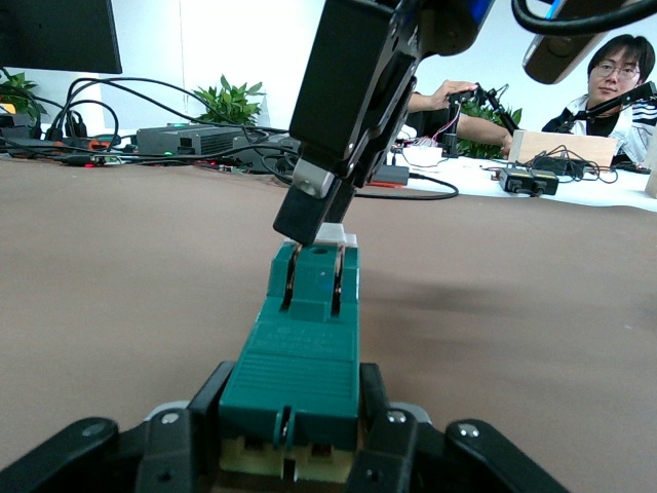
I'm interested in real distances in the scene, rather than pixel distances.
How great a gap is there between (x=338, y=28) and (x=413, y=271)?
0.645ft

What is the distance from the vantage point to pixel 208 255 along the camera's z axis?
1.023ft

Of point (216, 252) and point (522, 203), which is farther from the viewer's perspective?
point (522, 203)

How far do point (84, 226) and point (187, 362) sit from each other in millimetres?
239

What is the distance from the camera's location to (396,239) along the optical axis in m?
0.38

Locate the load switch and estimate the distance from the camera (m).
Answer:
(304, 349), 0.148 m

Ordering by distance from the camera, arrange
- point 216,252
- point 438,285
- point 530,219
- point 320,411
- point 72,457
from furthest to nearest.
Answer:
point 530,219
point 216,252
point 438,285
point 320,411
point 72,457

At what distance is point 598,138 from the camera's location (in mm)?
1097

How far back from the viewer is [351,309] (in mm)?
177

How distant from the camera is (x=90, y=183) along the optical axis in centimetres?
51.4

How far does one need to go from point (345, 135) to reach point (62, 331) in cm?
17.4

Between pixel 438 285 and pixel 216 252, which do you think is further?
pixel 216 252

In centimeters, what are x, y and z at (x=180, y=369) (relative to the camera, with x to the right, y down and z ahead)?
(-6.9, 5.4, 18.1)

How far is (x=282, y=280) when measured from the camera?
18.4 cm

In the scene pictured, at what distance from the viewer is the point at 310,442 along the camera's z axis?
0.12m

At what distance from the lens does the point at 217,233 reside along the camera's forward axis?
0.36 metres

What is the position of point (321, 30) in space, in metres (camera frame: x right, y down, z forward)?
(-0.004, -0.086, 0.153)

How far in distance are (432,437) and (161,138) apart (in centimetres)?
71.6
